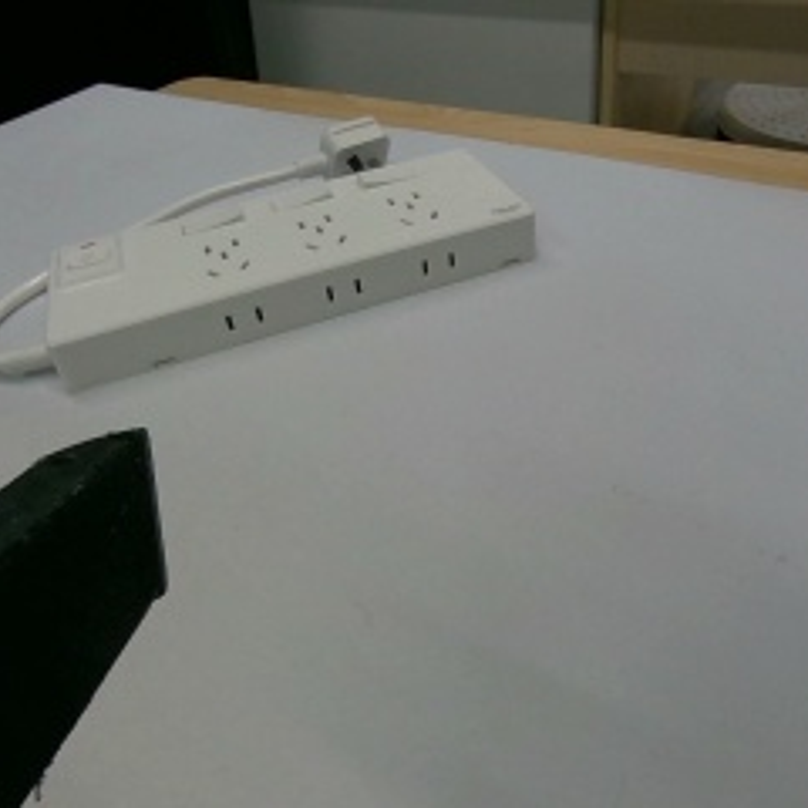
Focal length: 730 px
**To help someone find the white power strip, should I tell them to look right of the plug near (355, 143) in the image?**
No.

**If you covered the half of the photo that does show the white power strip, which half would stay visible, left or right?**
Right.

